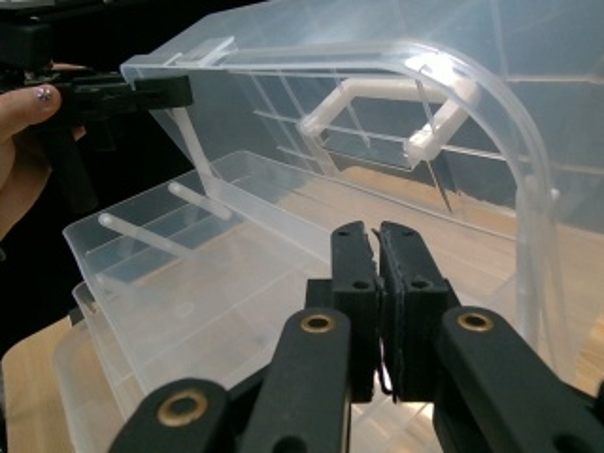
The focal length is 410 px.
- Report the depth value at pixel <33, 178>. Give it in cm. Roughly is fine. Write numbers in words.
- Thirty-five centimetres.
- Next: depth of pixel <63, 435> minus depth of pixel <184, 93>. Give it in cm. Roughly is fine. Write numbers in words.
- Seven centimetres.
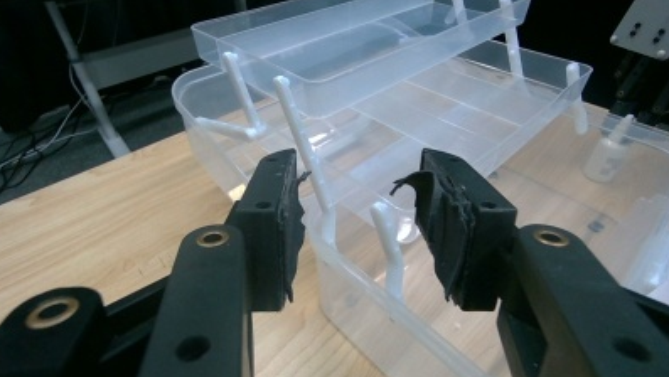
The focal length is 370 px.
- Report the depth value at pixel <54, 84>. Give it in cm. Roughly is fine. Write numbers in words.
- One hundred seventy-three centimetres.
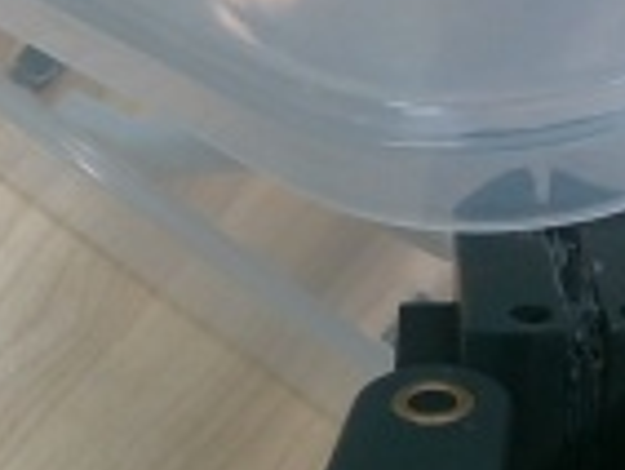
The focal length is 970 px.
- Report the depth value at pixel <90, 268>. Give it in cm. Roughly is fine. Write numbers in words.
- Twenty-five centimetres.
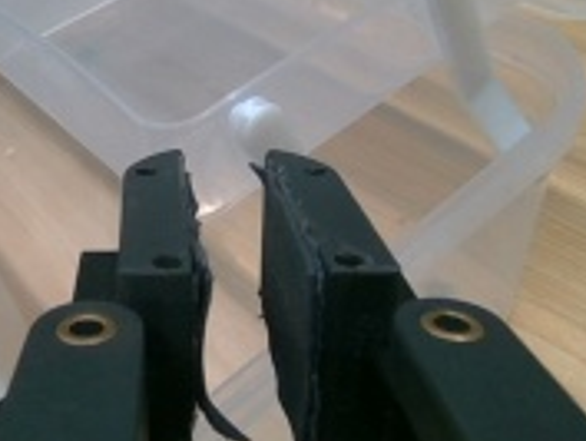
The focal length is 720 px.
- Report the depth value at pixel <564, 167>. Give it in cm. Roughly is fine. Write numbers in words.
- Thirty-three centimetres.
